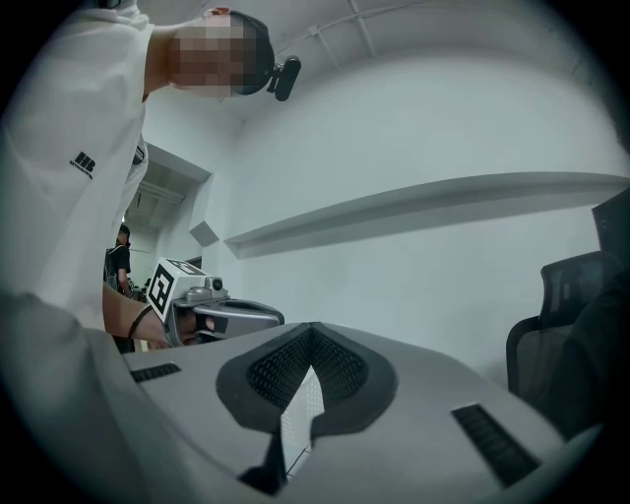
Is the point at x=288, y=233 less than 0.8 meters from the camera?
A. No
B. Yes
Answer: A
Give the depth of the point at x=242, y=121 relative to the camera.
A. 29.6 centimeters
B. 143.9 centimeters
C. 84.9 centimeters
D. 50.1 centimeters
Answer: B
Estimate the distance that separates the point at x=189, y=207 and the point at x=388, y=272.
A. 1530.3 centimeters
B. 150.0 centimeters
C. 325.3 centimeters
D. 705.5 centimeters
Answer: C
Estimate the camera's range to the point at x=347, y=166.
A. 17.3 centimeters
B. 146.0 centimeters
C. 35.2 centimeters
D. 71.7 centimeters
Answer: D
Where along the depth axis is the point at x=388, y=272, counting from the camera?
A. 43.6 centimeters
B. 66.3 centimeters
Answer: B
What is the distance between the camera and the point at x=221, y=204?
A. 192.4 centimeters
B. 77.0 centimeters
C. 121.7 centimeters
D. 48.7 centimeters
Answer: C
